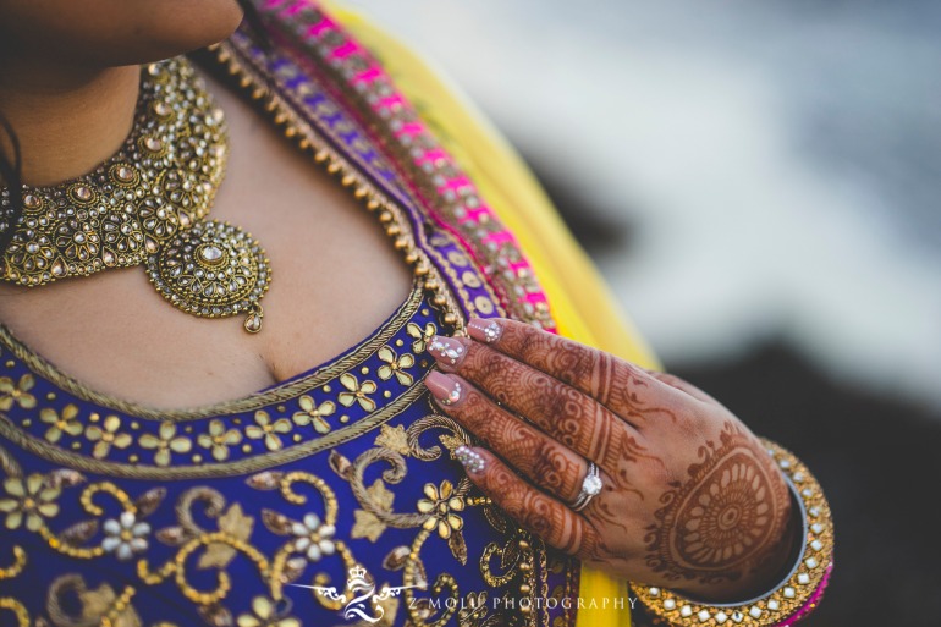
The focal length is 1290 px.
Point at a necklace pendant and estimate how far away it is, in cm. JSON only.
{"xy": [213, 273], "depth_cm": 54.8}
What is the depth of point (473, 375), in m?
0.54
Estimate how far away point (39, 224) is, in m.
0.53
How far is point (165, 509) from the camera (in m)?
0.49
